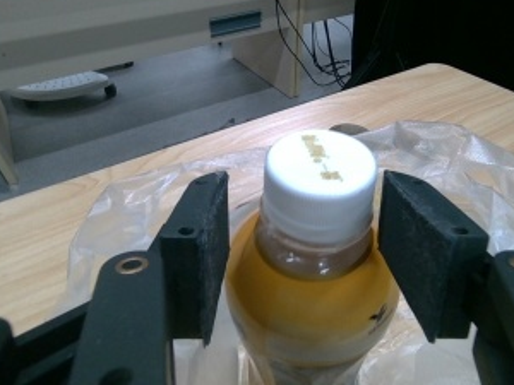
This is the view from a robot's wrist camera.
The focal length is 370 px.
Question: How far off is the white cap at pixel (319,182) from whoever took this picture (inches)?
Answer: 3.0

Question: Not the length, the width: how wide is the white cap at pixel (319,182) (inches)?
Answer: 0.9

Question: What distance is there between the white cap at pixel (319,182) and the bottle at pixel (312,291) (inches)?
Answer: 1.1

